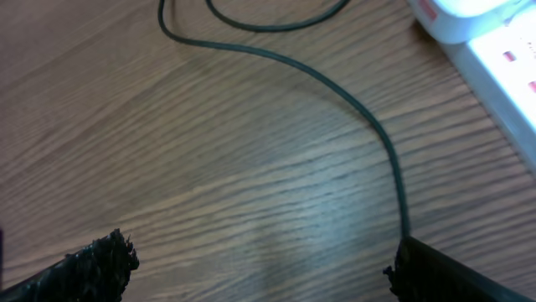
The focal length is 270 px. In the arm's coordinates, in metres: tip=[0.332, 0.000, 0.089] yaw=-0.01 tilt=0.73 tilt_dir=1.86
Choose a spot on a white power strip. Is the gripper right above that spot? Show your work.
White power strip: pixel (494, 59)
Where the gripper would land: (303, 236)
Offset right in the picture ≈ 0.120 m
Offset up in the picture ≈ 0.102 m
Picture right, in the arm's axes = (cos(yaw), sin(yaw)) = (cos(-0.01), sin(-0.01)) = (1.000, -0.010)
Picture up, in the arm's axes = (-sin(yaw), cos(yaw)) = (0.010, 1.000)
Move = offset right × picture right + offset up × picture up = 0.120 × (1.000, -0.010) + 0.102 × (0.010, 1.000) = (0.121, 0.101) m
New position = tip + move = (0.332, 0.000) + (0.121, 0.101) = (0.453, 0.101) m
Distance to move = √(0.121² + 0.101²) = 0.158 m
Lined up (within 0.02 m)? 0.158 ≥ 0.02, so no
